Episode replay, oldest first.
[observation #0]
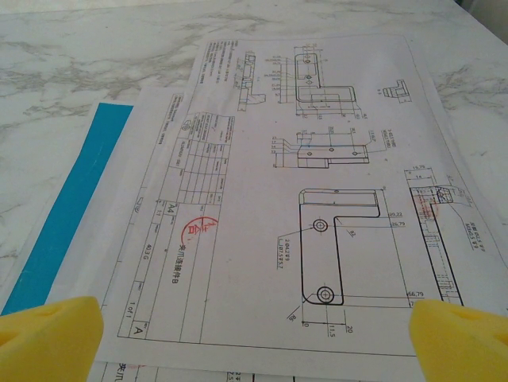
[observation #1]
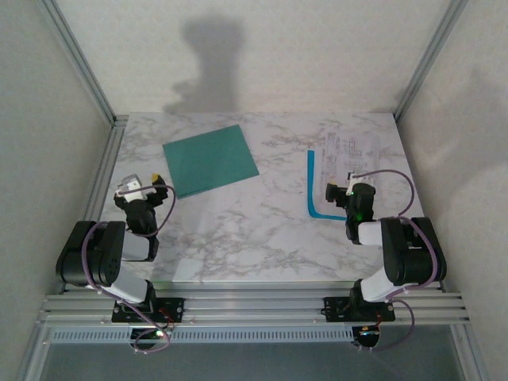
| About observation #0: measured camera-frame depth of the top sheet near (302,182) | 7.9 inches. |
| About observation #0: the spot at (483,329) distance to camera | 2.8 inches. |
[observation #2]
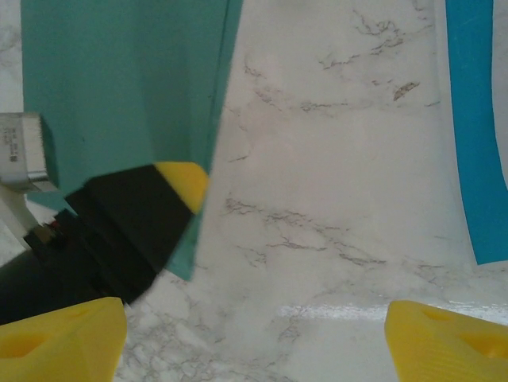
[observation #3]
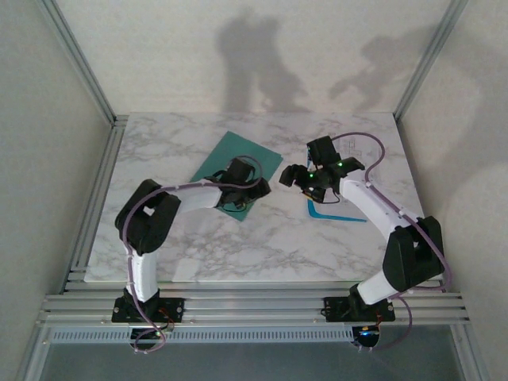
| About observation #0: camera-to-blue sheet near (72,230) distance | 7.2 inches. |
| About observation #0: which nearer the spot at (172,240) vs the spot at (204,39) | The spot at (172,240). |
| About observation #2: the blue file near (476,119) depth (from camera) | 6.3 inches. |
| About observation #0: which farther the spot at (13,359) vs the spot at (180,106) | The spot at (180,106). |
